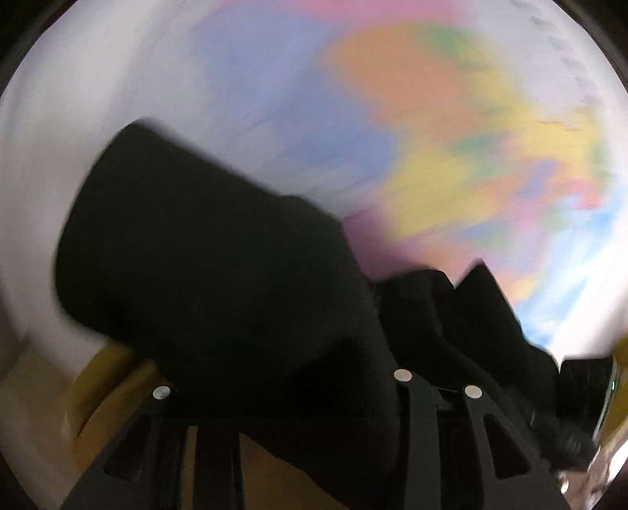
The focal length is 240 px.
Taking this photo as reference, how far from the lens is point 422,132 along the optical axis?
0.644ft

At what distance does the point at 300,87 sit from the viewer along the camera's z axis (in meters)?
0.181

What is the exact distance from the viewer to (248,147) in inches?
8.20

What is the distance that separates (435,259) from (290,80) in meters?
0.248

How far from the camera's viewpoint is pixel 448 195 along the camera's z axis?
0.222 metres

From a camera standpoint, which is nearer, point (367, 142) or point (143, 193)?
point (143, 193)

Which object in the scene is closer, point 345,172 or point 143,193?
point 143,193

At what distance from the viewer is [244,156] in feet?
0.697

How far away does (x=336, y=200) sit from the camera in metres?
0.232

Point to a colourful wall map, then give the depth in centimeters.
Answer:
(451, 137), 19.5 centimeters

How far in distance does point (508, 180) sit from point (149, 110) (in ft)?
1.398

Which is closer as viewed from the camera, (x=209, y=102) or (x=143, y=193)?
(x=143, y=193)

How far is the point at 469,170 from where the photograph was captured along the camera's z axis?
8.23 inches

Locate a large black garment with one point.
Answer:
(220, 283)

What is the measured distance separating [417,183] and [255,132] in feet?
0.552

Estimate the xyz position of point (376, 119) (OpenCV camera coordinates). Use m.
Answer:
(0.058, -0.141, 0.193)

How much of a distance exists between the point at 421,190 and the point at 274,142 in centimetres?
15.4

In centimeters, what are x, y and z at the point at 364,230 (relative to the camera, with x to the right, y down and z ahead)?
(5.0, -3.9, 24.5)

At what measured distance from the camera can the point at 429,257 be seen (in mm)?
256
